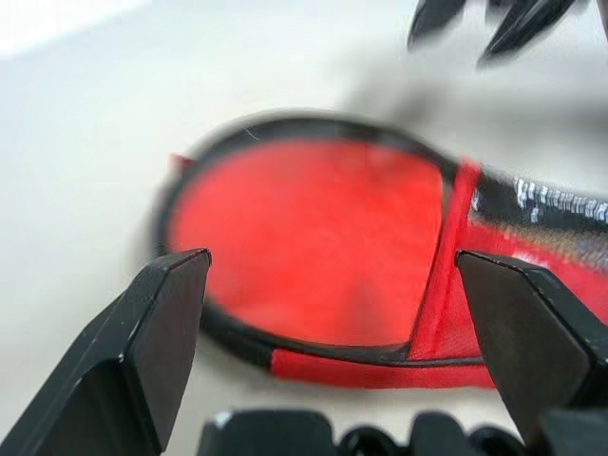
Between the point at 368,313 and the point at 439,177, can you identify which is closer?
the point at 368,313

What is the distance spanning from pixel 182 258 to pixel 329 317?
9.3 centimetres

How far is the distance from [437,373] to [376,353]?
2.4cm

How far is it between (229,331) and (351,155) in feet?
0.450

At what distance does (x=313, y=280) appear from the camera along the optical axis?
0.584 ft

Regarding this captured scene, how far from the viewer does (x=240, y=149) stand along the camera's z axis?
240 mm

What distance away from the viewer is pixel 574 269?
0.164 meters

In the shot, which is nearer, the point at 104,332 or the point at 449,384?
the point at 104,332

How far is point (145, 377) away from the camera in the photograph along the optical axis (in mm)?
62

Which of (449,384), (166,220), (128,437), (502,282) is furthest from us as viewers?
(166,220)

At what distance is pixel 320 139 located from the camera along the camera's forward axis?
248 millimetres

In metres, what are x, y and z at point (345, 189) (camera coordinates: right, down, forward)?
(0.025, -0.024, 0.221)

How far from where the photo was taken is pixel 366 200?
0.214 metres

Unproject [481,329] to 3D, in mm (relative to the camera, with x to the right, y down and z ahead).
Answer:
(44, 25, 91)

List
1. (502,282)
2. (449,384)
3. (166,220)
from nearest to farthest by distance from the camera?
(502,282)
(449,384)
(166,220)

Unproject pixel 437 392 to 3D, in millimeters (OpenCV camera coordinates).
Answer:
(53, 65, 147)

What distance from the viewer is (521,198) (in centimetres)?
19.7

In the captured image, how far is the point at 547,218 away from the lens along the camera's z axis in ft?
0.615

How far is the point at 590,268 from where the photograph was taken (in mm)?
164

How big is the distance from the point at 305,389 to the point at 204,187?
12.6 cm

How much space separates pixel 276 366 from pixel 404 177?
0.440 ft

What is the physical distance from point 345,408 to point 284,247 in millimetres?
81

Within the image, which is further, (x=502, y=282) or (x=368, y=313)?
(x=368, y=313)
